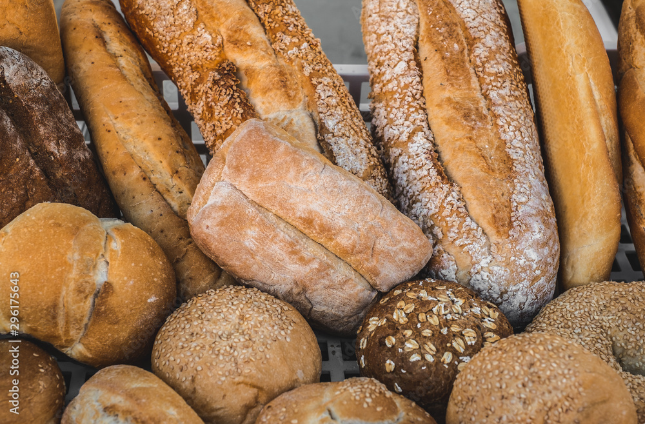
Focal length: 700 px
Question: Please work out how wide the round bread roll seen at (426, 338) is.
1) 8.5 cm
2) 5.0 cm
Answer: 1) 8.5 cm

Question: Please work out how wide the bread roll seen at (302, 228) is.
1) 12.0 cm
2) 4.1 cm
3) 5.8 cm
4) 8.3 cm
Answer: 4) 8.3 cm

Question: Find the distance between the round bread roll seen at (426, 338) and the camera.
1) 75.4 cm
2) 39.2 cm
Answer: 2) 39.2 cm

